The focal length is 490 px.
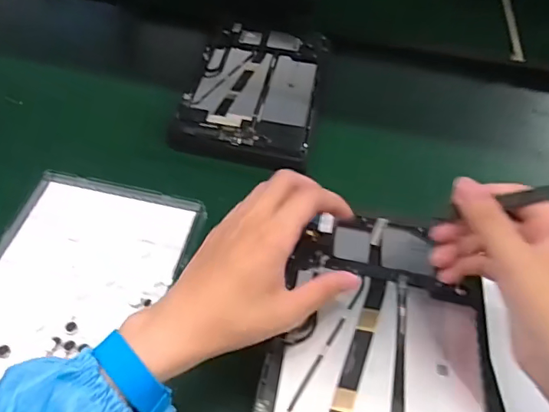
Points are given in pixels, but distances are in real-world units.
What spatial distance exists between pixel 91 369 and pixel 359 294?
0.651 ft

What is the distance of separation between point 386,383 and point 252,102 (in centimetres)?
35.0

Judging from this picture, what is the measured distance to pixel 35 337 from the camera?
1.225ft

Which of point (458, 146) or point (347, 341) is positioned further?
point (458, 146)

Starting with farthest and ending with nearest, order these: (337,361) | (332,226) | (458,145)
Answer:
(458,145) > (332,226) > (337,361)

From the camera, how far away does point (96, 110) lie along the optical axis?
0.644 metres

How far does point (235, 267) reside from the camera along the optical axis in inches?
12.03

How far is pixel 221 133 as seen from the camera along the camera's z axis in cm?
53.1

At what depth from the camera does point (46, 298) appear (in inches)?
15.67

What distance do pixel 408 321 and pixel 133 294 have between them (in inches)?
8.66

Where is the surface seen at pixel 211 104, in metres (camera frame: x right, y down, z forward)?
(-0.074, -0.117, 0.563)

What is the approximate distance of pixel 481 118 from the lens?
2.599ft

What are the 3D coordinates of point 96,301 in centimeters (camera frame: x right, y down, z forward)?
(-15.0, 8.0, 40.1)

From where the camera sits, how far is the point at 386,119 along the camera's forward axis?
2.775ft

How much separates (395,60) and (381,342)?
0.574 m

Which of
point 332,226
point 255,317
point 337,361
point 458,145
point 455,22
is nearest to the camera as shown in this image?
point 255,317

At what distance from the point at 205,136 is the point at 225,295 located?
0.261 metres

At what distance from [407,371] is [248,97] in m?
0.358

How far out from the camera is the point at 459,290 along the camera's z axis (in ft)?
1.252

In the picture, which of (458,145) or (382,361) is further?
(458,145)

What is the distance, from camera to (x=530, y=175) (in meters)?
0.771

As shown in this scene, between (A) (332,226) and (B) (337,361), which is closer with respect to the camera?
(B) (337,361)

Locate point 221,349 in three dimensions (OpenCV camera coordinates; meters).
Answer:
(-0.032, 0.086, 0.296)
